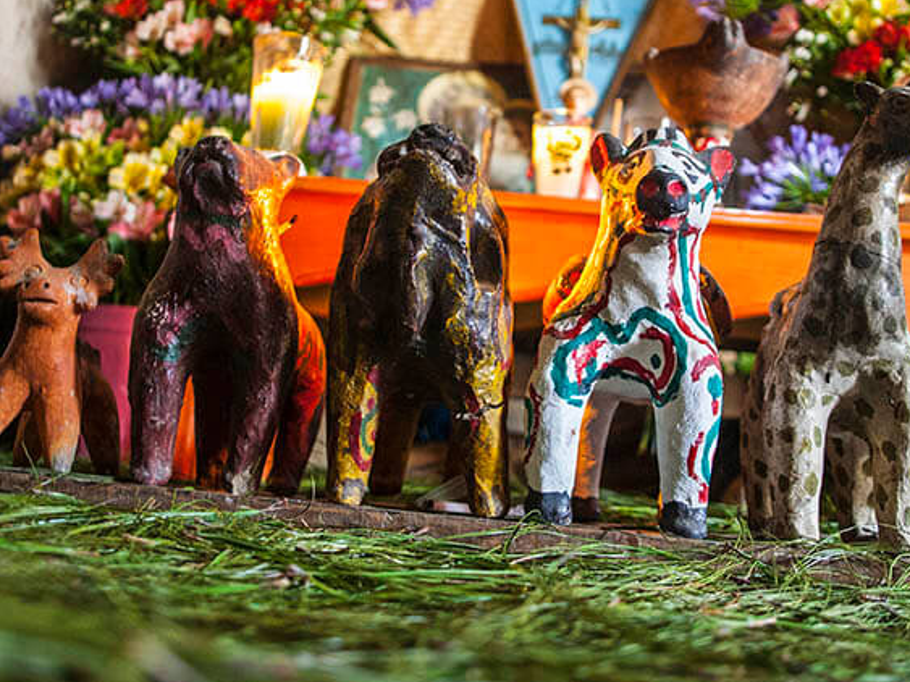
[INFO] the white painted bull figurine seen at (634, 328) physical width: 0.090 meters
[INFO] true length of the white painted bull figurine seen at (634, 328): 0.222 meters
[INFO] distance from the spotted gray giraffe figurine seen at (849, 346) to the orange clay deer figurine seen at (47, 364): 0.488 meters
